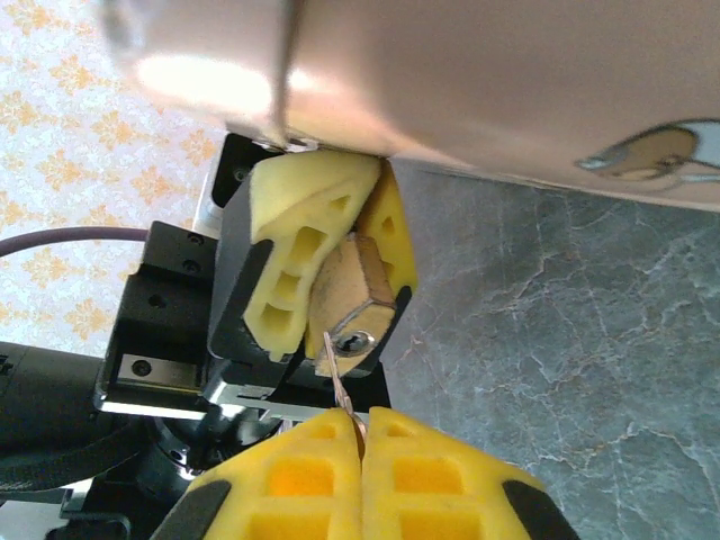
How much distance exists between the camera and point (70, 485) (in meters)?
0.196

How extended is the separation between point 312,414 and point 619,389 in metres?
0.096

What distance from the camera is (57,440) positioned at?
0.571 feet

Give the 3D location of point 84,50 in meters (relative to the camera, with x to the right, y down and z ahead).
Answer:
(-0.414, -0.320, 0.645)

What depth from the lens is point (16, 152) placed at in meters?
0.619

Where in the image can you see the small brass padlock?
(358, 295)

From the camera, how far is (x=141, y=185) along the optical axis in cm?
67.0

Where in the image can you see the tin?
[506,79]

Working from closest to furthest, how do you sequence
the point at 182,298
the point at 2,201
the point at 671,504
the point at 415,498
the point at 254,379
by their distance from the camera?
1. the point at 415,498
2. the point at 671,504
3. the point at 254,379
4. the point at 182,298
5. the point at 2,201

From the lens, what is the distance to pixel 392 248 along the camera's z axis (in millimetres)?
132

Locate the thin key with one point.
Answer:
(342,396)

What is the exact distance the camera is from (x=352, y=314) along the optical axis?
0.103m

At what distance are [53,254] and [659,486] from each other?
0.747 m

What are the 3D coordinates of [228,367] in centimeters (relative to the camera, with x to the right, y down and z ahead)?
(-4.0, 3.0, 13.0)

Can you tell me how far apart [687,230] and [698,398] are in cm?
4.0

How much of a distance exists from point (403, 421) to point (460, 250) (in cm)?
13.2

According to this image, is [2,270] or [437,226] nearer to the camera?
[437,226]

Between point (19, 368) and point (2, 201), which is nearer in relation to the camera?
point (19, 368)

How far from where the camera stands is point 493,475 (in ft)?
0.213

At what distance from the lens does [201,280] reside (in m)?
0.164
